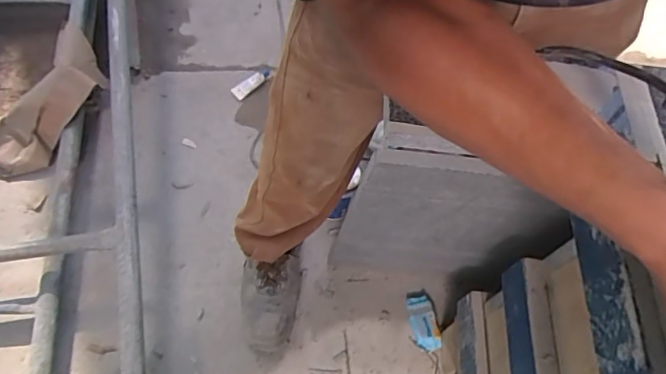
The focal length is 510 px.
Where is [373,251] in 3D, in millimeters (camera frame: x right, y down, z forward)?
(75, 122, 972)

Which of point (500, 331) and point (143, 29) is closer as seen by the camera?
point (500, 331)

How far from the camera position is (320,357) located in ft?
3.38

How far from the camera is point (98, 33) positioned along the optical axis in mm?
1160

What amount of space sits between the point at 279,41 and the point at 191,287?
69.8 cm

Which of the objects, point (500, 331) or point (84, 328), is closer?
point (500, 331)

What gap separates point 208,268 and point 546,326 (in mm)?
681

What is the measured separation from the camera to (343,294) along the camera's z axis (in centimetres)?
109.0

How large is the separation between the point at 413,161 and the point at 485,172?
0.08 meters

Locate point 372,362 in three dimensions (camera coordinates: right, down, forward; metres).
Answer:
(0.077, 0.354, 1.039)

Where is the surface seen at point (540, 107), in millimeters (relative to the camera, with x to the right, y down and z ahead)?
(116, -45, 294)

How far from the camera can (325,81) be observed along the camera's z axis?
579mm

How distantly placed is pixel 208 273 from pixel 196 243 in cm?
7.8

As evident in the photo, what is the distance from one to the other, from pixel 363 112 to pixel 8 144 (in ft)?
2.94

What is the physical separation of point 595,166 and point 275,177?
53.1 centimetres

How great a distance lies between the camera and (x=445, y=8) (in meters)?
0.32

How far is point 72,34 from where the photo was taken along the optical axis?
1.11 m

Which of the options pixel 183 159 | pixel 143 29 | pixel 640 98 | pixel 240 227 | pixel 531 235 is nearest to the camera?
pixel 640 98

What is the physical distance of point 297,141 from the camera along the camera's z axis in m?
0.67

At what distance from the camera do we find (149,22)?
4.327ft

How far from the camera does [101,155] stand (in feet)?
3.82

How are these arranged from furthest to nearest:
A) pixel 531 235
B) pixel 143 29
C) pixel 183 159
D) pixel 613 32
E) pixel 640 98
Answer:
pixel 143 29, pixel 183 159, pixel 531 235, pixel 613 32, pixel 640 98
